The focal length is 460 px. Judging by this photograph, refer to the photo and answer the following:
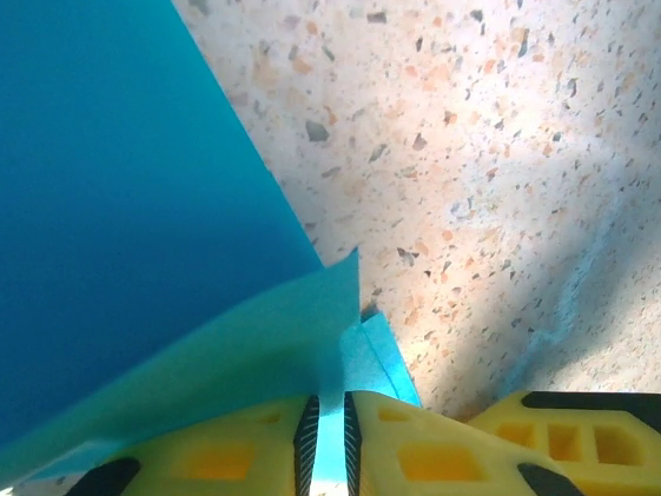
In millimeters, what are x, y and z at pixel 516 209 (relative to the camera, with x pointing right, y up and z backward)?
(42, 9, -105)

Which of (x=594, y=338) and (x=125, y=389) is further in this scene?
(x=594, y=338)

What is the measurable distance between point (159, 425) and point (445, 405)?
0.278 feet

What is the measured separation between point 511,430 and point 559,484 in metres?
0.08

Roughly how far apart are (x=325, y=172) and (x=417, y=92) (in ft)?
0.07

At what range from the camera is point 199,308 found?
0.07 metres

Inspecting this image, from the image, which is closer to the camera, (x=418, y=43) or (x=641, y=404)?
(x=418, y=43)

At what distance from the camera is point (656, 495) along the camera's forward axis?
10.5 cm

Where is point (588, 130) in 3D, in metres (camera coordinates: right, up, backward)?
(0.061, 0.028, -0.108)

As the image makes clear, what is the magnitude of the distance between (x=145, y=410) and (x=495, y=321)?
0.09m

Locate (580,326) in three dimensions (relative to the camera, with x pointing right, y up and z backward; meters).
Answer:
(0.088, -0.028, -0.163)

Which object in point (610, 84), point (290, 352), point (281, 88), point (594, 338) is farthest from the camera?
point (594, 338)

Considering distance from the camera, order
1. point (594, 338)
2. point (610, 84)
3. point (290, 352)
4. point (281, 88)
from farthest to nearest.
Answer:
1. point (594, 338)
2. point (610, 84)
3. point (290, 352)
4. point (281, 88)

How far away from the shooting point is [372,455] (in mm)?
65

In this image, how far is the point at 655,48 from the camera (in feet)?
0.36

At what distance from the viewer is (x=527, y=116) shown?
0.302ft

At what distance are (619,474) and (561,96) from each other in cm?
8.8

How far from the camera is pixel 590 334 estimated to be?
6.82 inches

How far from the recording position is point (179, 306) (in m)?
0.06

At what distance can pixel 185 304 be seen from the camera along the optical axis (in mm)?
63

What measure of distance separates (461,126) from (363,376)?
0.174ft

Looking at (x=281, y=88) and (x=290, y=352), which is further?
(x=290, y=352)

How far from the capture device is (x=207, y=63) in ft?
0.17
